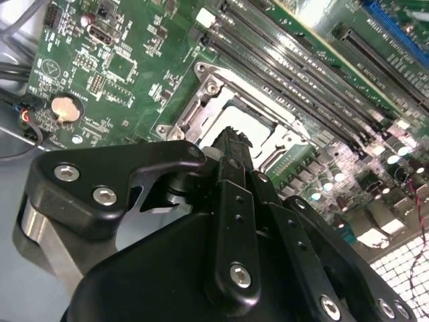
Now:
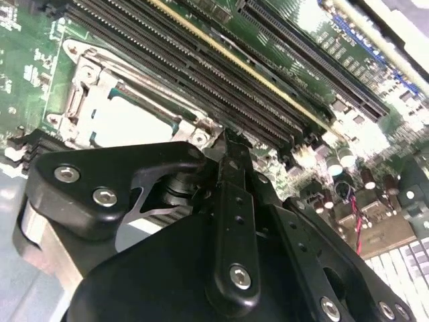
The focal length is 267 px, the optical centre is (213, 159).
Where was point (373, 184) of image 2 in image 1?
[422, 169]
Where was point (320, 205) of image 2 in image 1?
[378, 192]
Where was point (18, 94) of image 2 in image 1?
[137, 108]
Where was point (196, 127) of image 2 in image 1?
[288, 129]
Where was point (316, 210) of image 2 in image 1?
[374, 197]
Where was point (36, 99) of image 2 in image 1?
[151, 112]
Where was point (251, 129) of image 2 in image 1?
[329, 129]
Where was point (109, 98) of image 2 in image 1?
[223, 108]
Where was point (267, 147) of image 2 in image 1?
[338, 144]
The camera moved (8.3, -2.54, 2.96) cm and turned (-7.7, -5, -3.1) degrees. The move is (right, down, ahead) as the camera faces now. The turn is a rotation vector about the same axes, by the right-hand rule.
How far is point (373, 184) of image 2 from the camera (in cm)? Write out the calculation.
Same point in image 1: (422, 169)
Lens distortion: small
Corrected for the turn = (422, 169) rotated by (7.7, 5, 3.1) degrees = (463, 145)
Shift in x = 463 - 373 = 90 px
Pixels from centre = 463 - 213 = 250 px
Depth = (focal length * move right - pixels from centre * move ahead) / shift = (267 * 8.3 - 250 * 2.96) / 90 = (2216.1 - 740) / 90 = 1476.1 / 90 = 16.4 cm
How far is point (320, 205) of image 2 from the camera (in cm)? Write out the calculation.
Same point in image 1: (378, 192)
Lens distortion: small
Corrected for the turn = (378, 192) rotated by (7.7, 5, 3.1) degrees = (409, 167)
Shift in x = 409 - 320 = 89 px
Pixels from centre = 409 - 213 = 196 px
Depth = (focal length * move right - pixels from centre * move ahead) / shift = (267 * 8.3 - 196 * 2.96) / 89 = (2216.1 - 580.16) / 89 = 1635.94 / 89 = 18.4 cm
